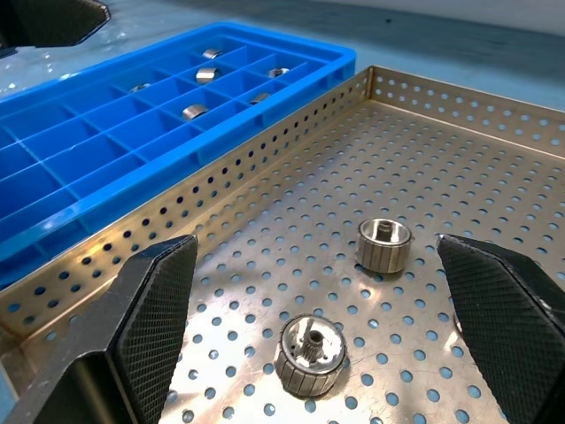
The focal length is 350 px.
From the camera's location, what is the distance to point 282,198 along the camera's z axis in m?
0.306

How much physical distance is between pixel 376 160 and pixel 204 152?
0.165 meters

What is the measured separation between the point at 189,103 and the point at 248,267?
21.4 centimetres

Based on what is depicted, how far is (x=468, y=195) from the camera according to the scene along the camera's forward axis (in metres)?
0.295

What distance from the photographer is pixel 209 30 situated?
479mm

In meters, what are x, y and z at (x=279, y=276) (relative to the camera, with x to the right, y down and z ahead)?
(-0.002, 0.046, 0.249)

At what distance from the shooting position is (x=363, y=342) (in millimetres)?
212

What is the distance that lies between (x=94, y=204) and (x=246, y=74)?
26.6cm

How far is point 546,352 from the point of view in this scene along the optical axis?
6.1cm

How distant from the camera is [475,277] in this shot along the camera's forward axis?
85 millimetres

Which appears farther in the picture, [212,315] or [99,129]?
[99,129]

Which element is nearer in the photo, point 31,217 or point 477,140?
point 31,217

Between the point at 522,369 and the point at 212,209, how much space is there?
9.99 inches

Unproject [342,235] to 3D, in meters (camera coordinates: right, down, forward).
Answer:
(0.046, 0.018, 0.274)

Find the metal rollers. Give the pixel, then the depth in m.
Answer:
[307,357], 0.182 m

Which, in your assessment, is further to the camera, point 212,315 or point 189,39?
point 189,39

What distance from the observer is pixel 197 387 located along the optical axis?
19.5 centimetres

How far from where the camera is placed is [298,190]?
1.025ft
